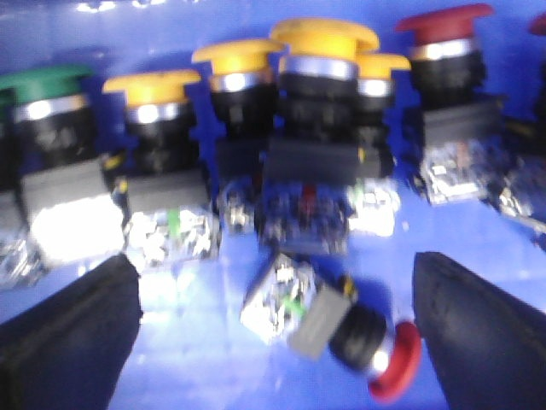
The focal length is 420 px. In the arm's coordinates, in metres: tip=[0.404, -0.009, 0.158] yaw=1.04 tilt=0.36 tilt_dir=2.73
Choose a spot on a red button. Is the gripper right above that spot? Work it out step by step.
Red button: pixel (446, 25)
Spot straight below the gripper: (275, 263)
Offset right in the image ~ 0.063 m
Offset up in the image ~ 0.098 m
Image right, in the arm's axes = (cos(yaw), sin(yaw)) = (cos(1.04), sin(1.04)) = (0.506, 0.862)
Image up, in the arm's axes = (-sin(yaw), cos(yaw)) = (-0.862, 0.506)
Move = offset right * image right + offset up * image up = 0.063 * (0.506, 0.862) + 0.098 * (-0.862, 0.506) = (-0.053, 0.104) m
Goal = tip + move = (0.404, -0.009) + (-0.053, 0.104) = (0.351, 0.095) m
Distance to move = sqrt((-0.053)**2 + 0.104**2) = 0.117 m
Lined up (within 0.02 m)? 0.117 >= 0.02, so no
